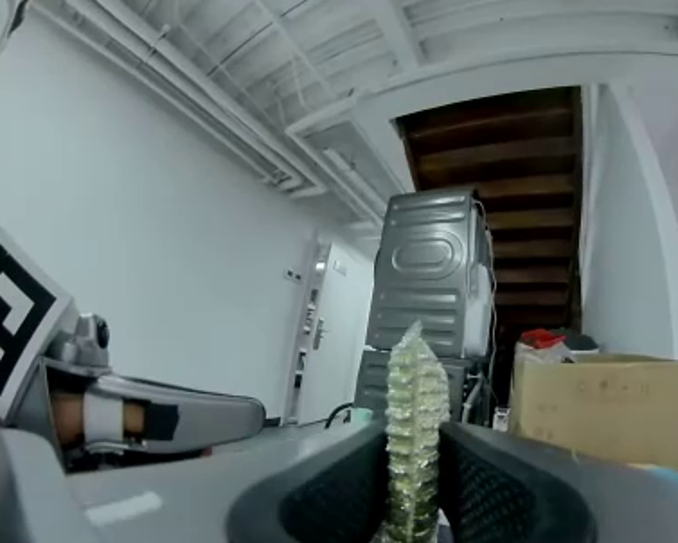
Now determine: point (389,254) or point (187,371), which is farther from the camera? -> point (187,371)
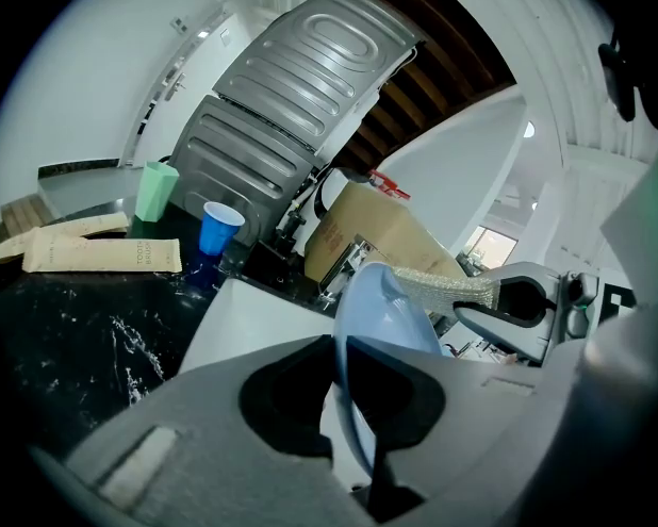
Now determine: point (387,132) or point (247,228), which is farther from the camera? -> point (387,132)
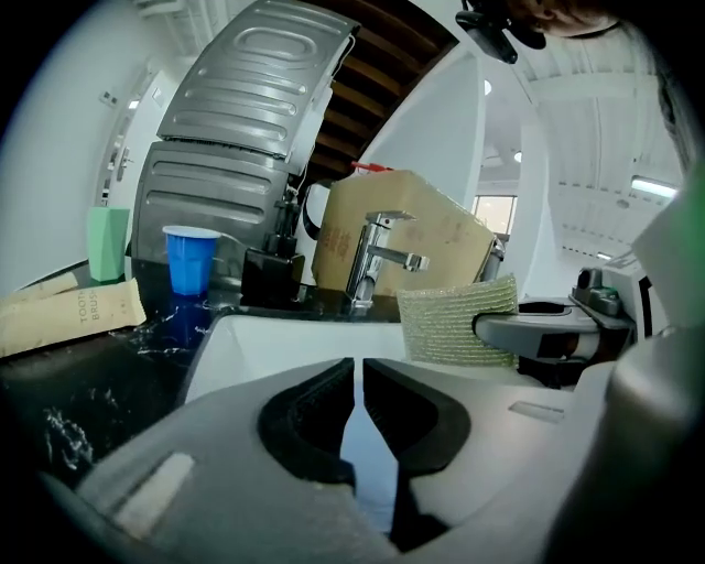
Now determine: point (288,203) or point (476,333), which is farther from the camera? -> point (288,203)
